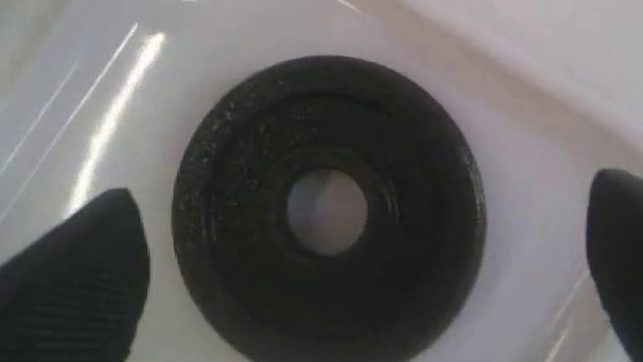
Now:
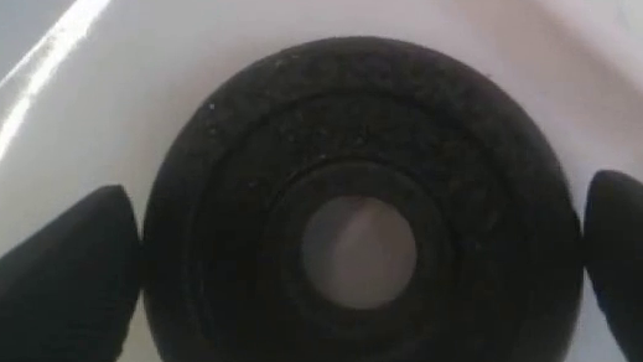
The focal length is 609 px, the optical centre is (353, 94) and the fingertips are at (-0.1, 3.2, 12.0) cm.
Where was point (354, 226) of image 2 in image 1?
[324, 195]
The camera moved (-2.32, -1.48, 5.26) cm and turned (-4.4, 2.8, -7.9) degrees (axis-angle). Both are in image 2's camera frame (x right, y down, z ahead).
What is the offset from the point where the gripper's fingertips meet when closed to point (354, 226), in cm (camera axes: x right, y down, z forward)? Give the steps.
Match in image 1: (324, 195)
Lens distortion: small
Without the rotation = (324, 195) rotated by (4.4, -2.8, 7.9) degrees = (284, 141)
Parallax in y = 141 - 226 = -85 px
Pixels from centre = 141 - 94 = 47 px
Depth = (focal length * move down - pixels from centre * move ahead) / parallax = (609 * (-1.48) - 47 * 5.26) / (-85) = (-901.32 - 247.22) / (-85) = -1148.54 / (-85) = 13.5 cm
Right of the camera = (x - centre x) * depth / focal length = (354 - 353) * 13.5 / 609 = 0.0 cm
Down from the camera = (y - centre y) * depth / focal length = (226 - 94) * 13.5 / 609 = 2.9 cm
Offset = (right, down, depth) - fingertips = (0.0, 2.9, 13.5) - (-0.1, 3.2, 12.0) = (0.1, -0.3, 1.5) cm
Between the fingers? maybe
